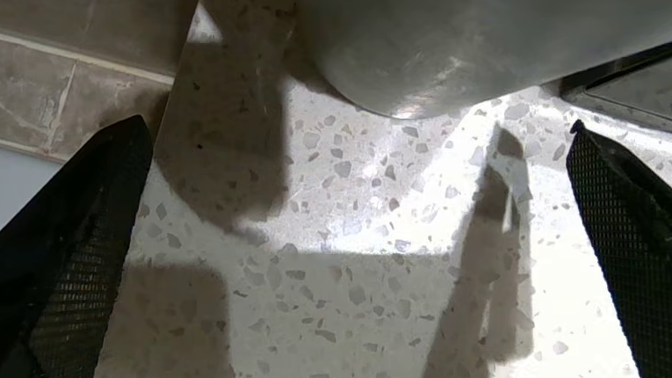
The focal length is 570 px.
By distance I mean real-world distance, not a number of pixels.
| the spot at pixel [430, 131]–the spot at pixel [321, 308] distance | 2.2 inches. |
| true distance the spot at pixel [294, 345] to the spot at pixel [181, 279] | 1.3 inches. |
| spatial distance the spot at pixel [188, 323] to the spot at pixel [591, 99] | 4.7 inches. |
| the spot at pixel [321, 308] camera depth | 5.9 inches. |
| the spot at pixel [425, 251] depth estimate | 6.0 inches. |
| the spot at pixel [188, 323] depth value | 5.7 inches. |
